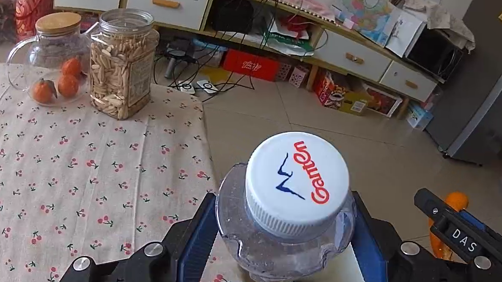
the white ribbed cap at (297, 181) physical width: 3.5 cm.
